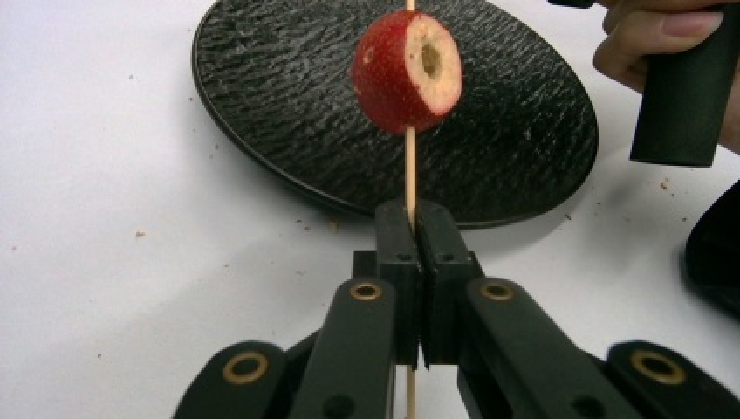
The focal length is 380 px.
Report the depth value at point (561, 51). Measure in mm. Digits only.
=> 287
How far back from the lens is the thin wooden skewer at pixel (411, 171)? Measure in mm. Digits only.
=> 99
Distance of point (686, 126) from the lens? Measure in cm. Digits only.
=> 12.6
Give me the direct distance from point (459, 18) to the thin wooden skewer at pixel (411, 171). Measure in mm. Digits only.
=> 196
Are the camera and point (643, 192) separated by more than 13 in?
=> nope
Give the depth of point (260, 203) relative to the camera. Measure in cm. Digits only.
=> 15.6
